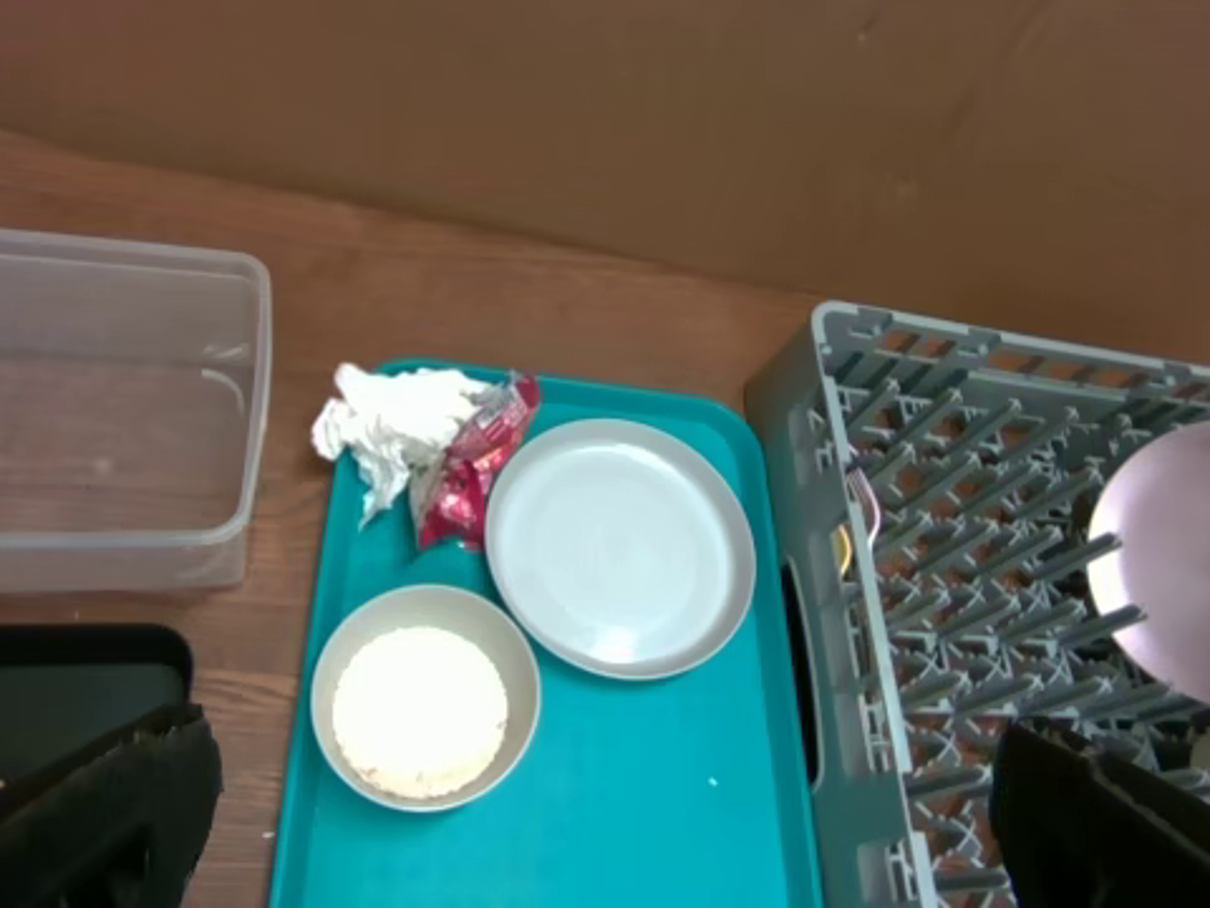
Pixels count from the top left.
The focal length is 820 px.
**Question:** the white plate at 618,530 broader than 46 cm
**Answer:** Nope.

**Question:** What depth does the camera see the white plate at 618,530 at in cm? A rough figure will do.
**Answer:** Its depth is about 57 cm.

